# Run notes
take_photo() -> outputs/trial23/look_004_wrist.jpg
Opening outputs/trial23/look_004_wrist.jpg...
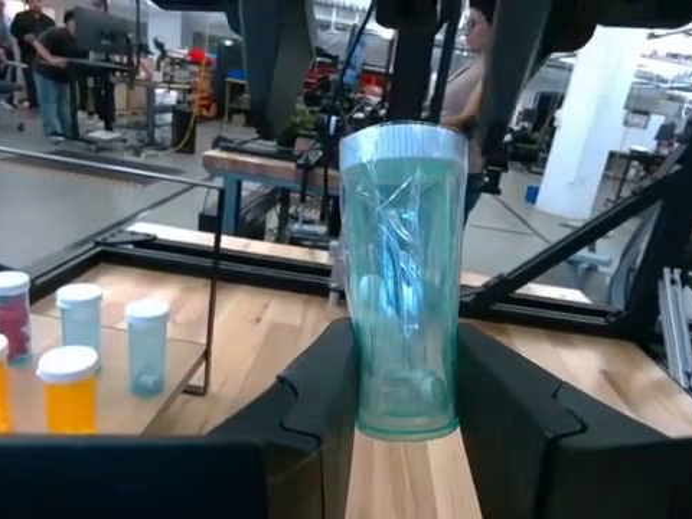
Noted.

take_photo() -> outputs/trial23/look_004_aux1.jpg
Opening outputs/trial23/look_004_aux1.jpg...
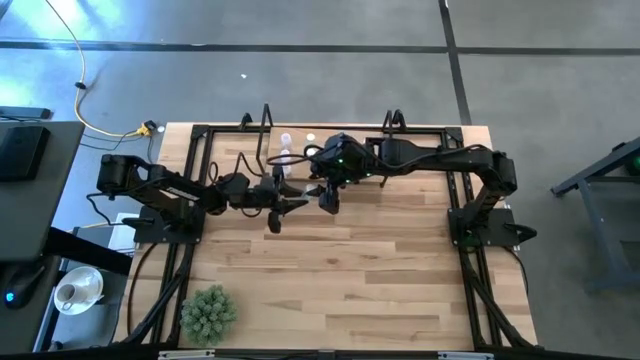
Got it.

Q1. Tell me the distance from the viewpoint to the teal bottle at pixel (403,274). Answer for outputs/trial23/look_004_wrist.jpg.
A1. 9.5 centimetres

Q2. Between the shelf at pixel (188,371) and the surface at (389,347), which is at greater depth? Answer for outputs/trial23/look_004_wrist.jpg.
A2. the shelf at pixel (188,371)

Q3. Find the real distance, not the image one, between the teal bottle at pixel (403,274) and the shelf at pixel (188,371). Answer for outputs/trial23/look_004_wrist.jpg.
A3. 30.1 centimetres

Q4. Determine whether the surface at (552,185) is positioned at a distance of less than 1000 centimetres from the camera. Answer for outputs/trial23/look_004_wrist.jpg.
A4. yes

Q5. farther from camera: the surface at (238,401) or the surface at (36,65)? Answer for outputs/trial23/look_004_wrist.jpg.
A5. the surface at (36,65)

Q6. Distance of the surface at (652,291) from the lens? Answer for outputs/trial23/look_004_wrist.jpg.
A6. 58.8 centimetres

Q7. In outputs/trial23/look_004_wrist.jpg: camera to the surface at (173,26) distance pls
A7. 425.7 centimetres

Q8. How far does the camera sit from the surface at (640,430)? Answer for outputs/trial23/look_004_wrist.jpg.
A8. 5.9 centimetres

